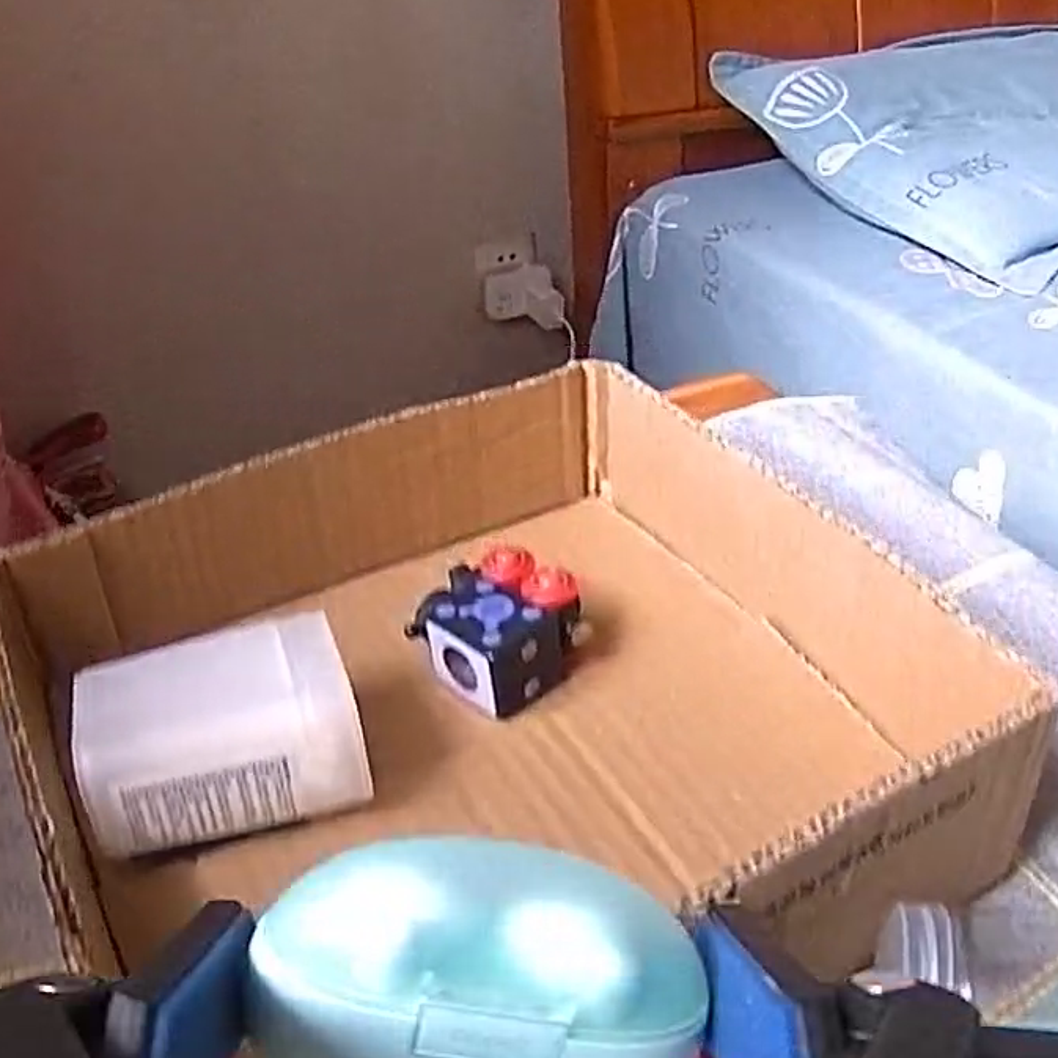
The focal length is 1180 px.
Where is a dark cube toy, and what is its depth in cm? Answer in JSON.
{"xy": [502, 639], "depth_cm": 37.5}
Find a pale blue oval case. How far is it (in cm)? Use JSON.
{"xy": [478, 1010], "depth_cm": 12.8}
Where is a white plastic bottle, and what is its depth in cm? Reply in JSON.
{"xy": [219, 756], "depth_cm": 32.4}
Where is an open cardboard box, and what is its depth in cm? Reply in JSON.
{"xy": [887, 837], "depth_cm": 26.8}
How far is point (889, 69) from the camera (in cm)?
116.4
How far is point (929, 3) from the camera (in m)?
1.247
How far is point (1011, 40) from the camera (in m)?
1.263
